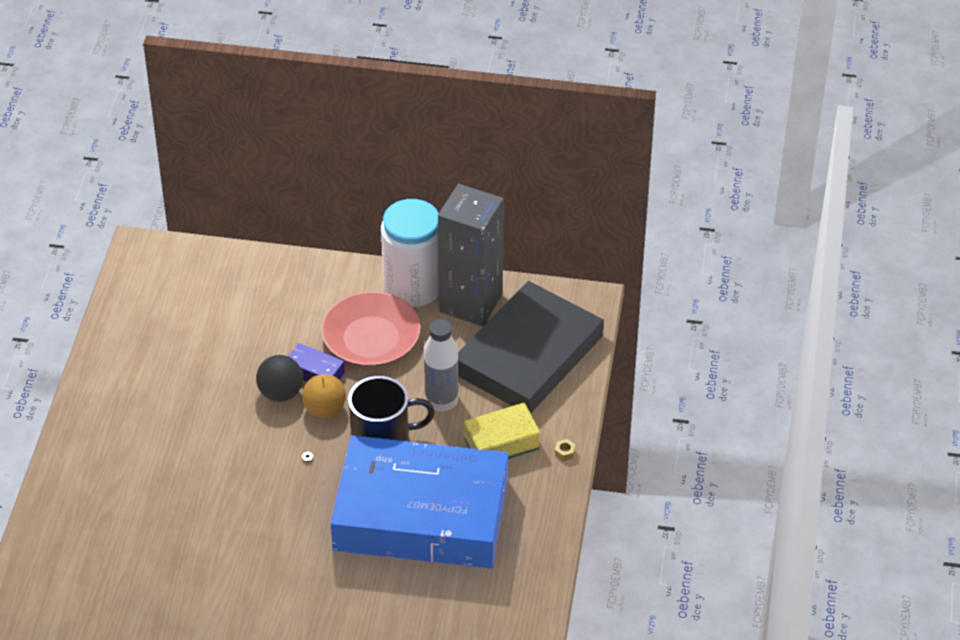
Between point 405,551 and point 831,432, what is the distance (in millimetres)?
1429

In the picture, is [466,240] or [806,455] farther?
[466,240]

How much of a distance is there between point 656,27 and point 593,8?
147 mm

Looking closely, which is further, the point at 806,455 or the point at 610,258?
the point at 610,258

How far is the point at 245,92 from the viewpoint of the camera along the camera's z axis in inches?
149.31

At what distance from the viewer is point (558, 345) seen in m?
3.474

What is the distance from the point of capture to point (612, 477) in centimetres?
433.9

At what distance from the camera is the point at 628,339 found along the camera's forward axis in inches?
160.13

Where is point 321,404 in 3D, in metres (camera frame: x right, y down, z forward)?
(-0.220, 0.117, 3.390)

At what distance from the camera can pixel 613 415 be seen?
4.215 m

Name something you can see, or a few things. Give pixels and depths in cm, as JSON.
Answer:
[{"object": "bottle", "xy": [441, 367], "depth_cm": 336.8}, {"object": "box", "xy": [529, 346], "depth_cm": 347.2}]

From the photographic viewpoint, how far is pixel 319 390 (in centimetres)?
339.1

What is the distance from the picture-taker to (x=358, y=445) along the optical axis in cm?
331.8

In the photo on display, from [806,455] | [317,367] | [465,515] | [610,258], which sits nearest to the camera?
[806,455]

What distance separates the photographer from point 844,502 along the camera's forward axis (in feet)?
14.288

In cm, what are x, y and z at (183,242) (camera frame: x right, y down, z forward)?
(-44.5, -11.6, 366.1)

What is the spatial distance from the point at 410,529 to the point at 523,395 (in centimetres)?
29.7

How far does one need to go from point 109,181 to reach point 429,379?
169.3 centimetres
